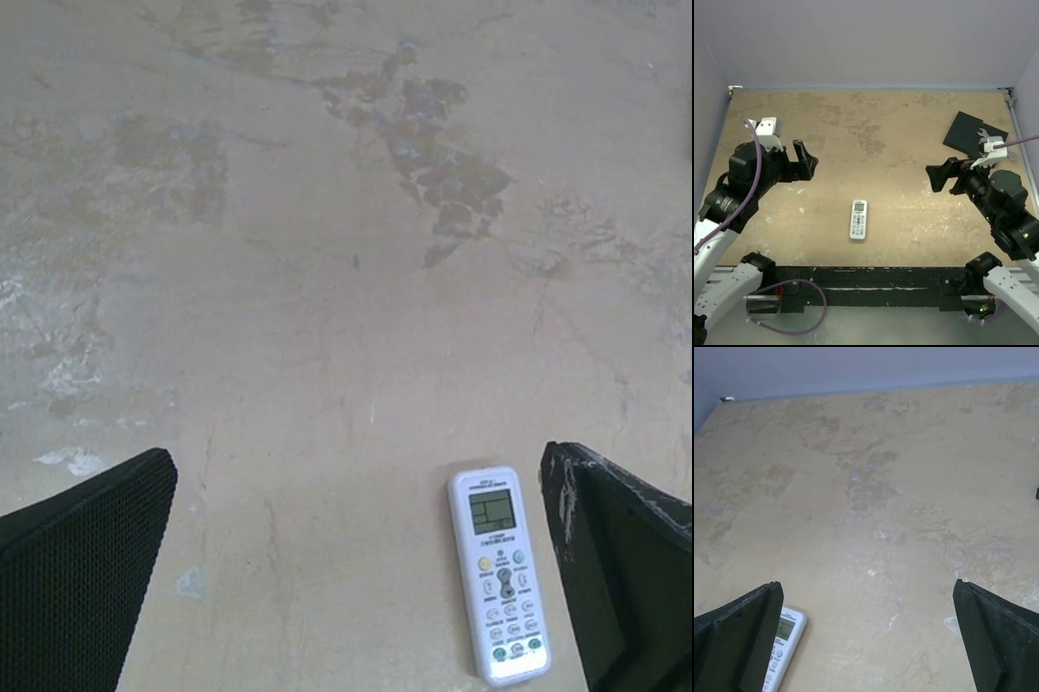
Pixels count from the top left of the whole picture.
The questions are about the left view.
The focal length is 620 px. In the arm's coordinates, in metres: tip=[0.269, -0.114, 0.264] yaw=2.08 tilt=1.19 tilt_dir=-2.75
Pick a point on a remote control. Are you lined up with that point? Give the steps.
Remote control: at (499, 574)
Going straight down, the gripper lands at: (259, 522)
Gap right in the image ~ 0.151 m
Gap up in the image ~ -0.029 m
Image right, in the arm's axes = (cos(yaw), sin(yaw)) = (cos(2.08), sin(2.08)) = (-0.487, 0.873)
Image up, in the arm's axes = (-sin(yaw), cos(yaw)) = (-0.873, -0.487)
Move = gap right * image right + gap up * image up = 0.151 * (-0.487, 0.873) + (-0.029) * (-0.873, -0.487) = (-0.048, 0.146) m
New position = tip + move = (0.269, -0.114) + (-0.048, 0.146) = (0.221, 0.032) m
Distance to move = sqrt((-0.048)**2 + 0.146**2) = 0.154 m
Lined up (within 0.02 m)? 0.154 >= 0.02, so no
